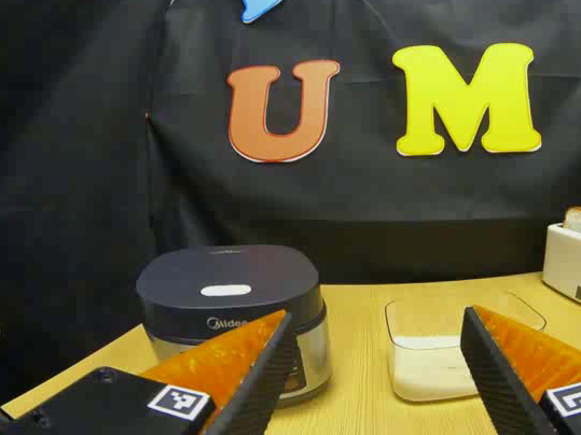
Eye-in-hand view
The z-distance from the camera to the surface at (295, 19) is 795 mm.
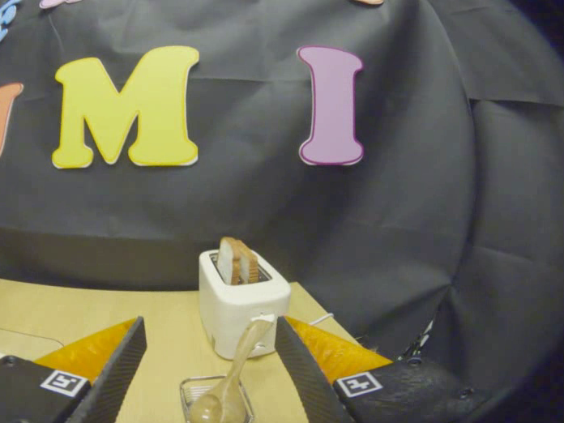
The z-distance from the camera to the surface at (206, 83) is 474 mm.
